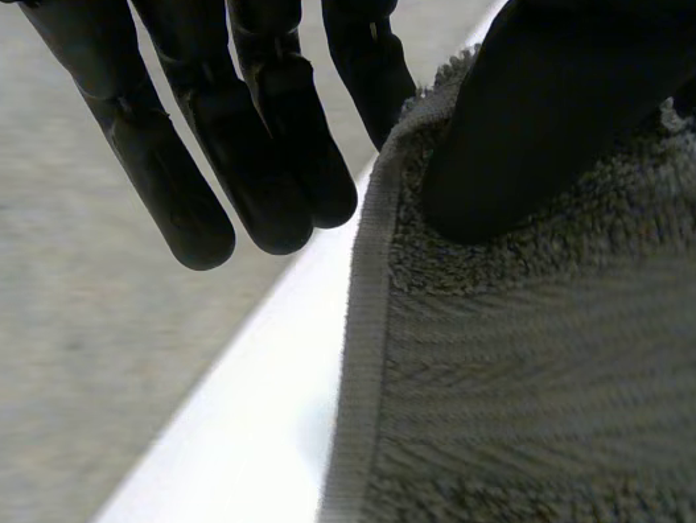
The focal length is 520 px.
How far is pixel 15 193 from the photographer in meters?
0.398

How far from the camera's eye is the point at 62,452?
1.300ft

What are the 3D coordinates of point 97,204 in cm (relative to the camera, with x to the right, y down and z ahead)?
(-20.8, -4.8, 42.4)

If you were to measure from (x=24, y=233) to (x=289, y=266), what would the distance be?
0.220 m

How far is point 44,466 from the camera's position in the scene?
0.390 meters

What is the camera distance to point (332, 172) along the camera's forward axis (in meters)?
0.137

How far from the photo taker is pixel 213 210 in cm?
12.4

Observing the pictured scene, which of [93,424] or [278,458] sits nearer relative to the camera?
[278,458]

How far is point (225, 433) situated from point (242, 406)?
0.019 meters

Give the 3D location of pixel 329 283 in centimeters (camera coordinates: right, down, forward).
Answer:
(-1.3, 1.5, 35.3)

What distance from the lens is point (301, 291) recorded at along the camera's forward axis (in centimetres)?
39.6

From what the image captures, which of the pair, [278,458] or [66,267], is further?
[66,267]

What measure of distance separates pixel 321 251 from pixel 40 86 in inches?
10.44

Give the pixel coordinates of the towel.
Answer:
(550, 386)

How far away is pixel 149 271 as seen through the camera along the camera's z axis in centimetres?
43.7

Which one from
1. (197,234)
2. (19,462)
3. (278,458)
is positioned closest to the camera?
(197,234)

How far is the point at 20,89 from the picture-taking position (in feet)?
1.333

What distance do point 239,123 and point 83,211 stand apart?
348 mm
